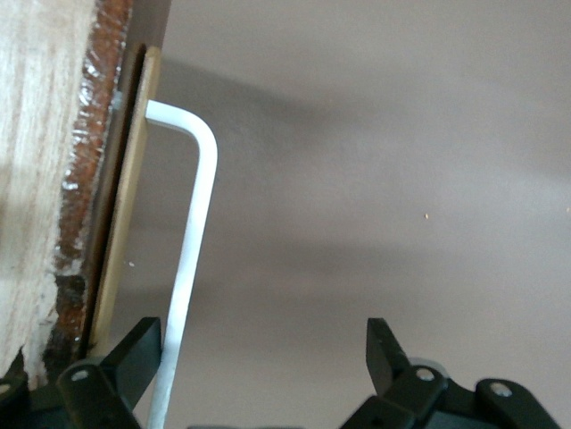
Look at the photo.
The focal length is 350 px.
Question: Camera distance of the surface at (326, 325)? In inches, please. No need to be exact. Answer in a sentence.
Answer: The camera is 15 inches from the surface at (326, 325).

Question: The surface at (368, 88) and the surface at (110, 54): distance? In inches, please. No need to be exact. Tell me briefly.
Answer: approx 12 inches

Question: Taking the surface at (46, 27) as the closer one, how much farther is the surface at (368, 88)? In inches, please. No need to be exact. Answer in a sentence.
Answer: The surface at (368, 88) sits 10 inches further back.

Question: is the surface at (103, 47) more distant from the lens than the surface at (118, 230)
Answer yes or no.
Answer: no

